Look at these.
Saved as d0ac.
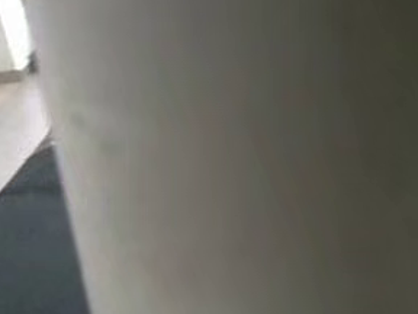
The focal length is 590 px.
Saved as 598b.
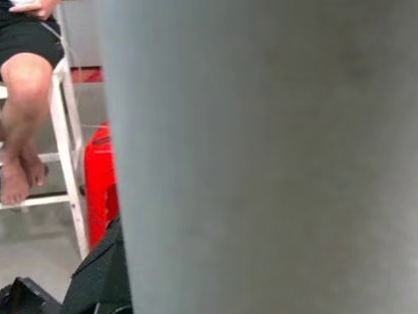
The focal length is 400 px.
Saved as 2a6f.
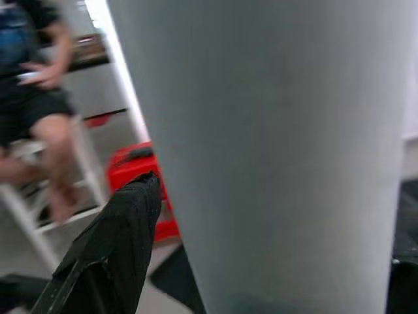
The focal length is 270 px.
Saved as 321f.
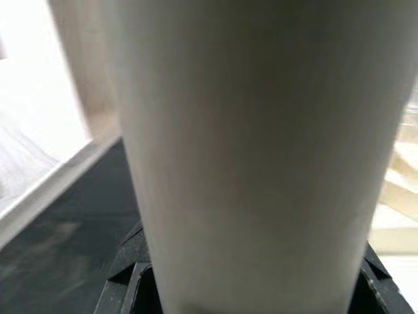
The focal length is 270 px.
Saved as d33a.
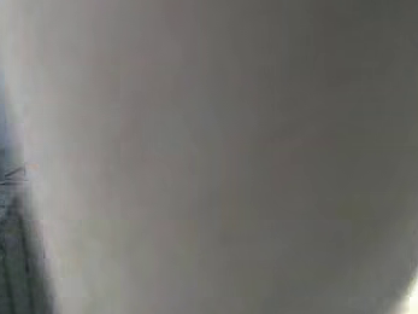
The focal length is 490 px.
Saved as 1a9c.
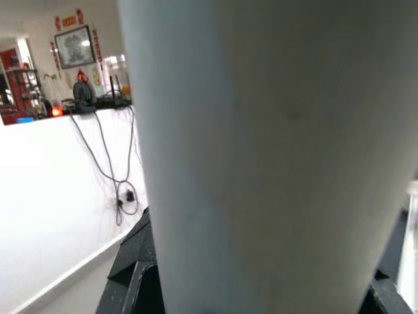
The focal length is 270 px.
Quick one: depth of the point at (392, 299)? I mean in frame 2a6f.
The point at (392, 299) has a depth from the camera of 6.2 cm.
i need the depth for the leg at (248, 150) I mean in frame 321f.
Relative to the camera, the leg at (248, 150) sits at a depth of 4.1 cm.
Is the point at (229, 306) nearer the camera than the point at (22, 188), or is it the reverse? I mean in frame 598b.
Comparing how far the point at (229, 306) and the point at (22, 188) are from the camera, the nearer is the point at (229, 306).
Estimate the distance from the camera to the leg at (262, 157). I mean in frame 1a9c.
The leg at (262, 157) appears at a camera distance of 4.3 cm.
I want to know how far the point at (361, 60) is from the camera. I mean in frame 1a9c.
Along the camera's viewing axis, the point at (361, 60) is 3.8 cm out.
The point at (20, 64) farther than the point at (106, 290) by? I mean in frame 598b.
The distance from the camera to the point at (20, 64) exceeds that to the point at (106, 290) by 97.3 cm.
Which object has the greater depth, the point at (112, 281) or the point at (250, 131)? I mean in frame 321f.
Comparing the point at (250, 131) and the point at (112, 281), the more distant object is the point at (112, 281).
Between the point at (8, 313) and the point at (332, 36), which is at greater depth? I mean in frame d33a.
Comparing how far the point at (8, 313) and the point at (332, 36) are from the camera, the farther is the point at (8, 313).
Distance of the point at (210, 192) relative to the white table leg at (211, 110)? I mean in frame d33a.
The point at (210, 192) lies at a distance from the white table leg at (211, 110) of about 0.8 cm.
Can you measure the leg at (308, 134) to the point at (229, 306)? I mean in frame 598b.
Measured in 3D, the distance from the leg at (308, 134) to the point at (229, 306) is 2.8 cm.
